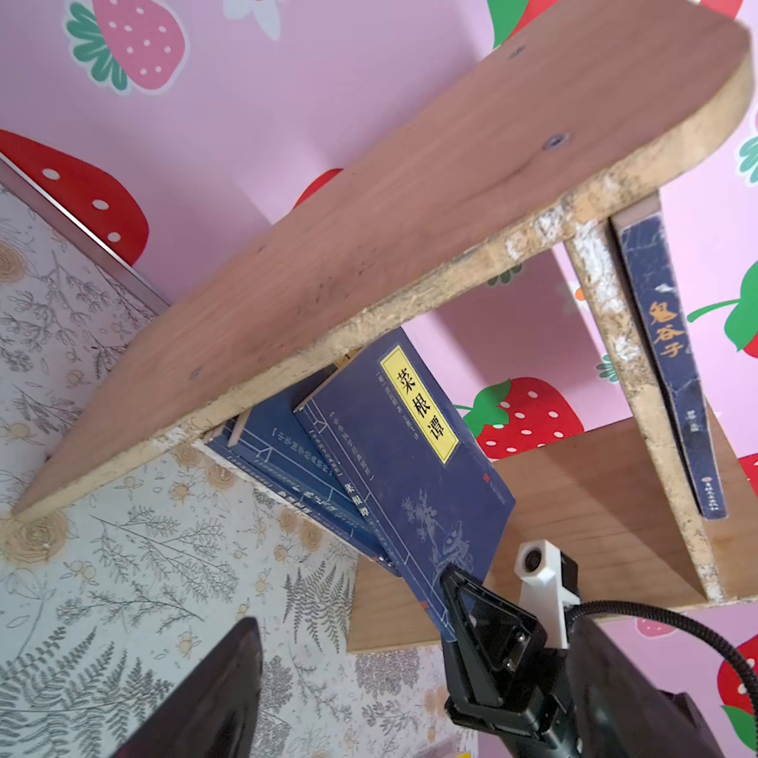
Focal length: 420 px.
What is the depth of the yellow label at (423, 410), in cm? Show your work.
Physical size ≈ 9.4 cm
Opposite edges: (388, 353), (451, 453)
Size in pixels = sqrt((451 - 388)^2 + (453 - 353)^2) = 118 px
Depth = focal length * physical size / size in pixels = 420 * 9.4 / 118 = 33.5 cm
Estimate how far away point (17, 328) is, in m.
0.357
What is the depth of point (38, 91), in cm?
36.8
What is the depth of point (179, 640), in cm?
38.3
